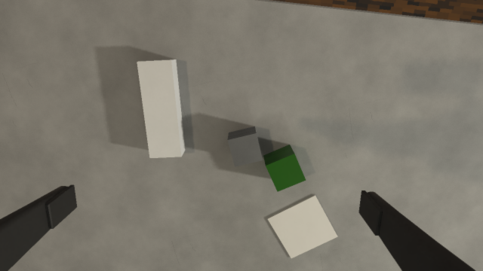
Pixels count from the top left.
Along the approach direction, how far must the gripper still advance to reach the tile seen at x=303, y=226?
=> Approximately 26.1 cm.
Where is the cube seen at x=244, y=146 left-right relative to the gripper fingers, and how far?
=> Right 1.0 cm.
Can you confirm the jaws are lined up with the cube seen at x=284, y=168 to within 5 cm?
=> No.
how much distance between gripper fingers and the block seen at x=161, y=108
=> Approximately 24.9 cm.
How much further along its pointing direction must the tool tip go to reach the level of the cube seen at x=244, y=146?
=> Approximately 22.8 cm.
Along the line the hand is pointing, how far ahead of the fingertips does the cube seen at x=284, y=168 lie?
=> Approximately 22.6 cm.
